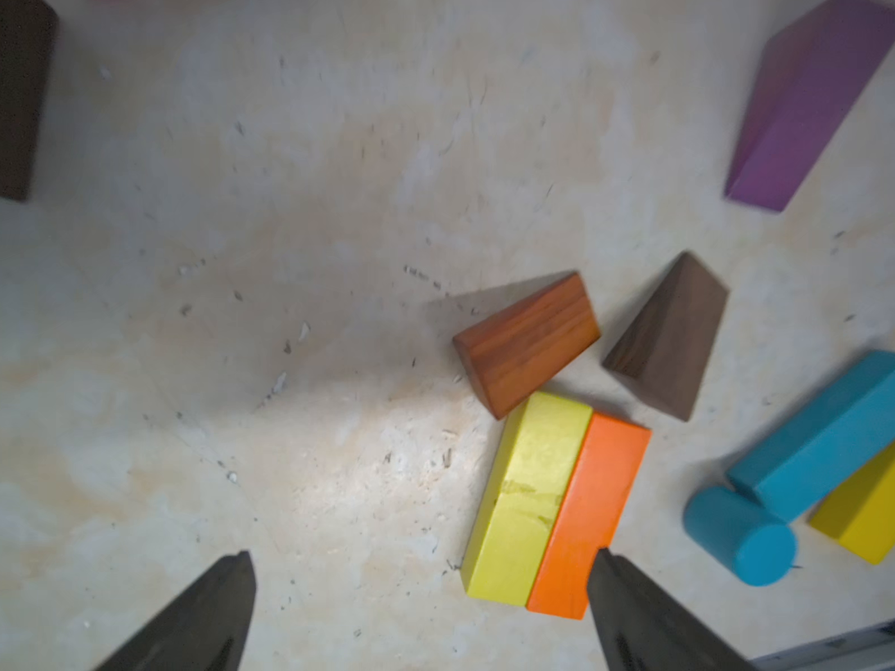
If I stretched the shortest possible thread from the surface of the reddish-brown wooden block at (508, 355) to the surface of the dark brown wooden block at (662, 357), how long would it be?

1.2 centimetres

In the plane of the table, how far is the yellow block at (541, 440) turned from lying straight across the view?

72°

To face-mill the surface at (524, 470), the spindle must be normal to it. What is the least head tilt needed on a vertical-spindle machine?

2°

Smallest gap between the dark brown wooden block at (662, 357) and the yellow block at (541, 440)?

1.6 centimetres

